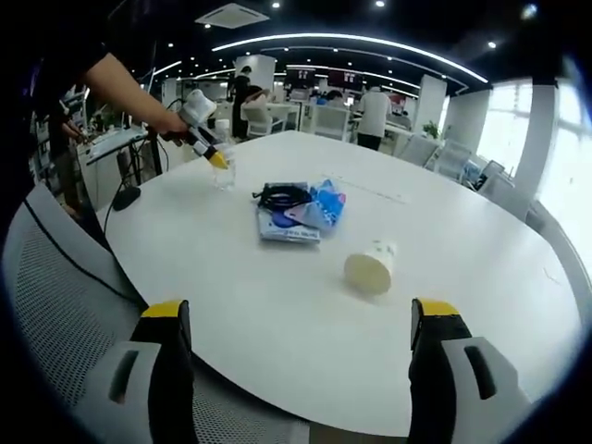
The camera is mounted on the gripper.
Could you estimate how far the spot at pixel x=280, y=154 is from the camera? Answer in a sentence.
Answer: The spot at pixel x=280, y=154 sits 75.6 cm from the camera.
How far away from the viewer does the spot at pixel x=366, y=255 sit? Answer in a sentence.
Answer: From the lens, the spot at pixel x=366, y=255 is about 25.3 cm away.
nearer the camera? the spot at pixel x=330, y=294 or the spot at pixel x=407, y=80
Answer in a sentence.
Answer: In the comparison between the spot at pixel x=330, y=294 and the spot at pixel x=407, y=80, the closer to the camera is the spot at pixel x=330, y=294.
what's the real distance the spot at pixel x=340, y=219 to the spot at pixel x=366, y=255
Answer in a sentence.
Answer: Taking depth into account, the spot at pixel x=340, y=219 and the spot at pixel x=366, y=255 are 17.9 cm apart.
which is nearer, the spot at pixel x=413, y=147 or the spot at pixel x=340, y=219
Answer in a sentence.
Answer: In the depth comparison of the spot at pixel x=413, y=147 and the spot at pixel x=340, y=219, the closer one is the spot at pixel x=340, y=219.
